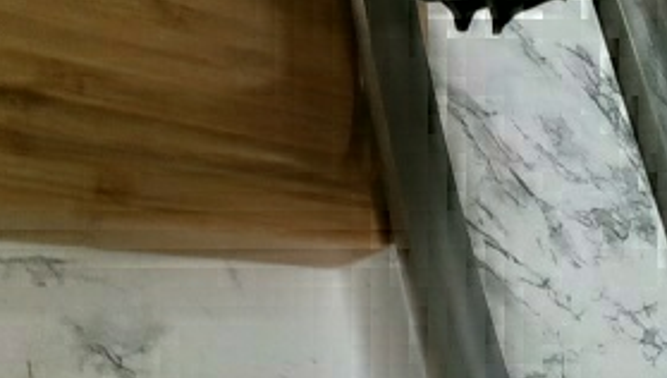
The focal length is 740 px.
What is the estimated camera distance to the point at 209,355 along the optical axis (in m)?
0.165

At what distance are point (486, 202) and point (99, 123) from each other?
0.424 feet

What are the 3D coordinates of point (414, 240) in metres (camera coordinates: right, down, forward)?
(0.020, 0.013, 0.181)

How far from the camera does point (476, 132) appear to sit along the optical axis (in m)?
0.242

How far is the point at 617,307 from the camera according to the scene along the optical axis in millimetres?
254

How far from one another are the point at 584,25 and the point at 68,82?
8.98 inches

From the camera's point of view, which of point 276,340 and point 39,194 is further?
point 276,340

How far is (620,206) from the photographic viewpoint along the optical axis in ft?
0.897

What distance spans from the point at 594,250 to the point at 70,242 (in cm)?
17.8

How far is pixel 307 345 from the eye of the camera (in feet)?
0.590

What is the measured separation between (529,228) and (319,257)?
91 mm

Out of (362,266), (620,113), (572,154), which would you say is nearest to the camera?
(362,266)

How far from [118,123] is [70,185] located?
0.055ft

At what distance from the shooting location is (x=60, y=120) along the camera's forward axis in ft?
0.474

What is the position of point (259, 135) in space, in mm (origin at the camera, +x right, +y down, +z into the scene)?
(-17, -12, 169)

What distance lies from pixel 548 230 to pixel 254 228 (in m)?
0.123

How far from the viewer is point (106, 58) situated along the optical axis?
0.504 ft

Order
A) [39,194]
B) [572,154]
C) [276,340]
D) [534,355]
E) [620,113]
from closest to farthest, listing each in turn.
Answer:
[39,194] → [276,340] → [534,355] → [572,154] → [620,113]

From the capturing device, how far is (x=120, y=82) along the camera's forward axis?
15.4 centimetres

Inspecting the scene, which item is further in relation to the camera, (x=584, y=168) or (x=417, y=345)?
(x=584, y=168)

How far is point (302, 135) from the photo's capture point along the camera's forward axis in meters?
0.176

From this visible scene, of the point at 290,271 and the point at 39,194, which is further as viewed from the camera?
the point at 290,271

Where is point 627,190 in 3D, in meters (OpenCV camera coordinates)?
(0.112, 0.000, 0.279)
